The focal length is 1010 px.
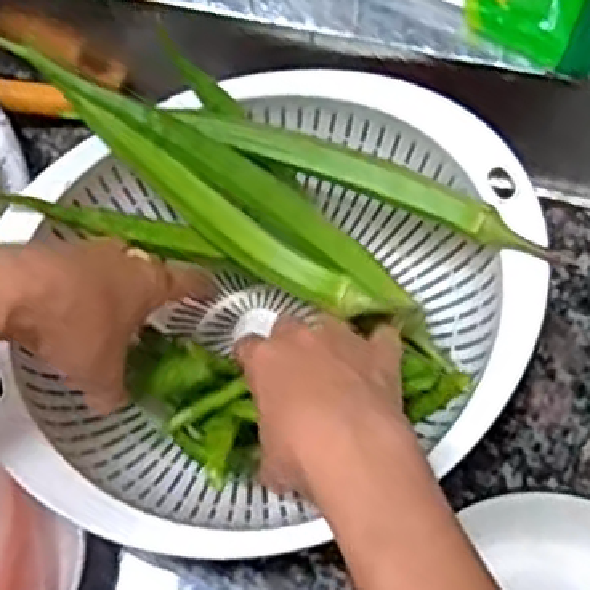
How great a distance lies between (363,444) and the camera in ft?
1.332

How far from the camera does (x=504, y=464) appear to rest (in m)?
0.567

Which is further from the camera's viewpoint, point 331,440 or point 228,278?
point 228,278

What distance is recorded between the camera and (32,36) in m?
0.603

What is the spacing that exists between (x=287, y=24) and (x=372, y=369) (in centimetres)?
18.6

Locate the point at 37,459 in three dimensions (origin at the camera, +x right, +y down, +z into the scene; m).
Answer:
(-0.116, 0.073, 0.464)

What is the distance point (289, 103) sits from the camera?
0.546 metres

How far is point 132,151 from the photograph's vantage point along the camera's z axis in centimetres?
51.2

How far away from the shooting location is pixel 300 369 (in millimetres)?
451

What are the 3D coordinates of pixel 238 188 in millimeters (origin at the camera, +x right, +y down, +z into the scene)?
(-29, -54, 506)

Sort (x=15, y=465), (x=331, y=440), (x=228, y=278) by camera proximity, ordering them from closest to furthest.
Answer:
(x=331, y=440) → (x=15, y=465) → (x=228, y=278)

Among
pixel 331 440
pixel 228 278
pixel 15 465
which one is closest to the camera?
pixel 331 440

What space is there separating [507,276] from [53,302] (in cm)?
21.9

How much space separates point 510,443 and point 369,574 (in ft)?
0.704

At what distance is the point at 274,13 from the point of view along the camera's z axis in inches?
20.16

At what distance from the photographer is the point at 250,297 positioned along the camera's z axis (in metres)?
0.577

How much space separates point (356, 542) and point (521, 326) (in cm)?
14.9

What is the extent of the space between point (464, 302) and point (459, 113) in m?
0.100

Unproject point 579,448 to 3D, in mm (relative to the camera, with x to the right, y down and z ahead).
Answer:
(154, 81, 568)

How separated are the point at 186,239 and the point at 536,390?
213 millimetres

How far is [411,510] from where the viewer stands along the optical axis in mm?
385
